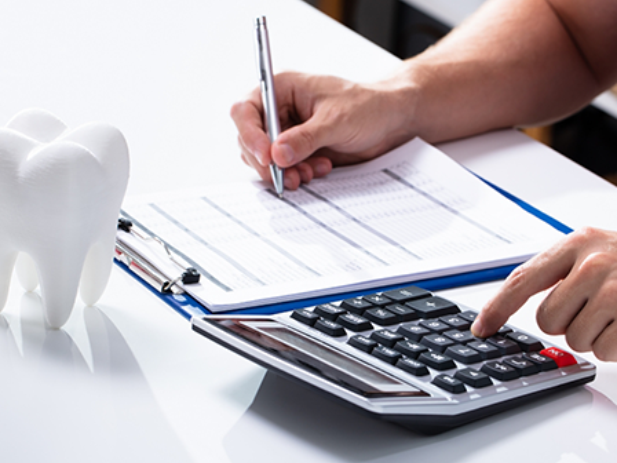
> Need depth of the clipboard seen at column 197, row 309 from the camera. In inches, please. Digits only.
32.8
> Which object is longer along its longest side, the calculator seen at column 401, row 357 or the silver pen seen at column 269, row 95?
calculator
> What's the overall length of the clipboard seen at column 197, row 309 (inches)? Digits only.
10.6
